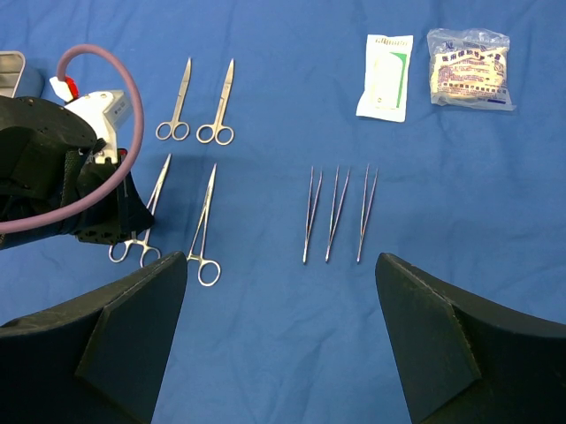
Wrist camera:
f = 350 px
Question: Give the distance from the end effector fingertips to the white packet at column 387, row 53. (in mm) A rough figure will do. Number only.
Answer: 411

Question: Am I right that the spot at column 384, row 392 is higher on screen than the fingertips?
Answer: no

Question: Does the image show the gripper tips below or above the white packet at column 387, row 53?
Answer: below

